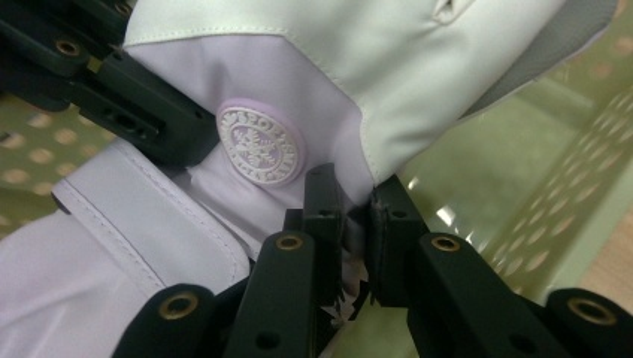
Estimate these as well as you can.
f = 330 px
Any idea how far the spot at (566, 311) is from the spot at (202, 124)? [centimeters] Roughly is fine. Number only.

9

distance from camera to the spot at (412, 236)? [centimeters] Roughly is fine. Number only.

8

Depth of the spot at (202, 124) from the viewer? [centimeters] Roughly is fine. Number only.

9

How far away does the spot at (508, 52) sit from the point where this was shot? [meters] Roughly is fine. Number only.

0.07

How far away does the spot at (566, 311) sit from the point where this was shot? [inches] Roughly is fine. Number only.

2

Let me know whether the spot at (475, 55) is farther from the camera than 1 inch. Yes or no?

Yes.

